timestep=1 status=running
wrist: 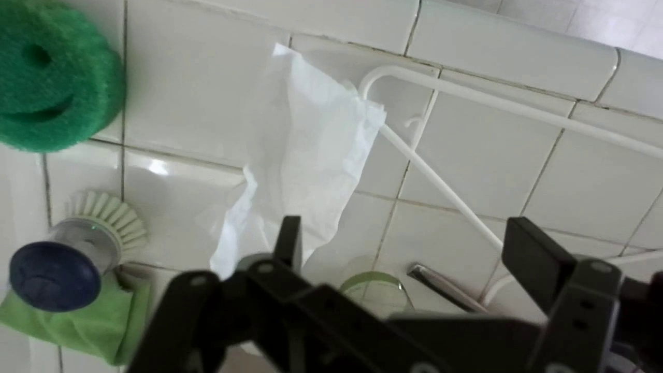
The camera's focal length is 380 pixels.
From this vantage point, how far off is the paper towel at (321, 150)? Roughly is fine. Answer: Approximately 30 cm.
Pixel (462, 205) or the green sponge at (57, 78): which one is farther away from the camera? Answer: Pixel (462, 205).
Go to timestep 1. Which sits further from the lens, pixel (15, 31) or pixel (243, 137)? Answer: Pixel (243, 137).
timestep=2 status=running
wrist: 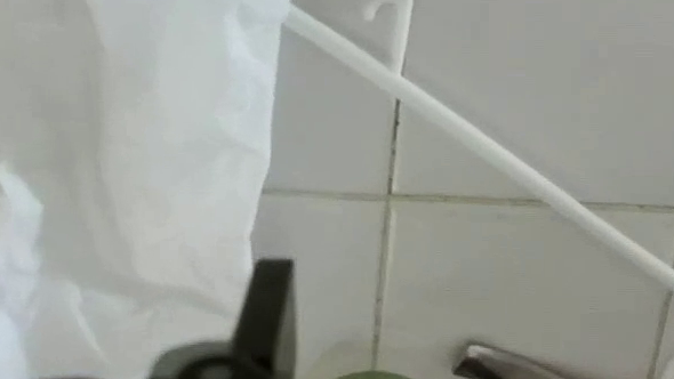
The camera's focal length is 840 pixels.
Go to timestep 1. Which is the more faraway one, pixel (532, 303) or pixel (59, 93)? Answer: Pixel (532, 303).
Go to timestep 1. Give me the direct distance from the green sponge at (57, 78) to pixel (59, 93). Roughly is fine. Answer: Approximately 1 cm.
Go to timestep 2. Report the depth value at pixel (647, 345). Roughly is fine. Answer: Approximately 33 cm.
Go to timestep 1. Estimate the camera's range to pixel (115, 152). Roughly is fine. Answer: Approximately 30 cm.
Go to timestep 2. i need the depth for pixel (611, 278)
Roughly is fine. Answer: Approximately 32 cm.
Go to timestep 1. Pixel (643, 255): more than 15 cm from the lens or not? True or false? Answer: True.
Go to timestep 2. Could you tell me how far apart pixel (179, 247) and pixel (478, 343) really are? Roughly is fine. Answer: Approximately 12 cm.
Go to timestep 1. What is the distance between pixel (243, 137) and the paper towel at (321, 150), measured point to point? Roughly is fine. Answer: Approximately 6 cm.
